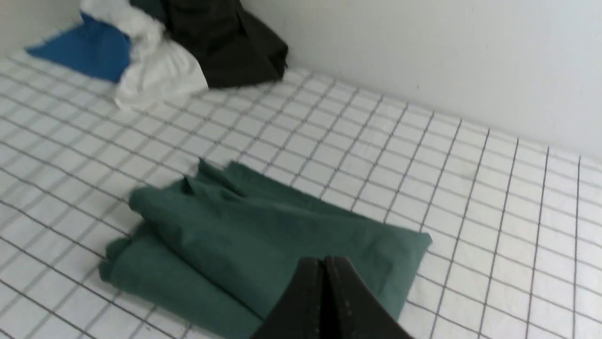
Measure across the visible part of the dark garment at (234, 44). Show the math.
Real span ≈ 19.1 cm
Opposite edges: (180, 44), (285, 44)
Apparent span = 285 - 180 = 105 px
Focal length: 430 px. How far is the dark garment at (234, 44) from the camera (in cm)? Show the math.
Distance = focal length × real span / apparent span = 430 × 19.1 / 105 = 78.2 cm
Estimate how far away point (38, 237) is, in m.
0.541
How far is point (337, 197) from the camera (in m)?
0.610
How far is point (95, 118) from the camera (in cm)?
70.3
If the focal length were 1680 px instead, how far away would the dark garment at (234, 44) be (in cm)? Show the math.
Distance = focal length × real span / apparent span = 1680 × 19.1 / 105 = 305.6 cm
